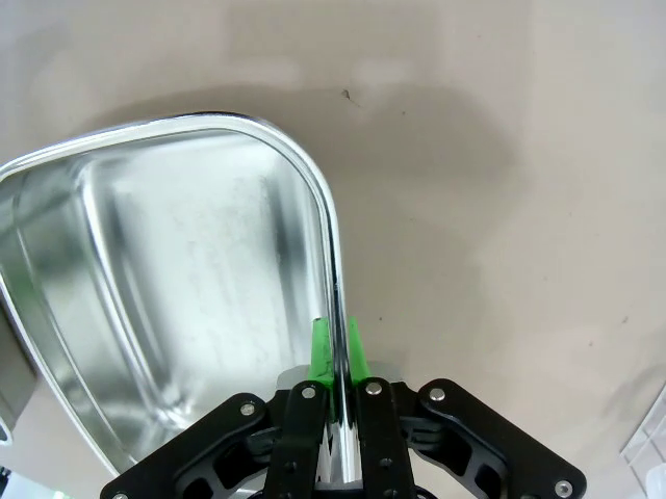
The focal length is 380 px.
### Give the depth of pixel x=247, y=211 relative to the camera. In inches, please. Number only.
6

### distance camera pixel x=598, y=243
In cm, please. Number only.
15

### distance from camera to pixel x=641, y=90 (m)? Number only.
0.12

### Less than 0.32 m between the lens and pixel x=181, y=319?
Yes.

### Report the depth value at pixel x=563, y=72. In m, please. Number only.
0.12

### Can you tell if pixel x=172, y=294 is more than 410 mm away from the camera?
No.

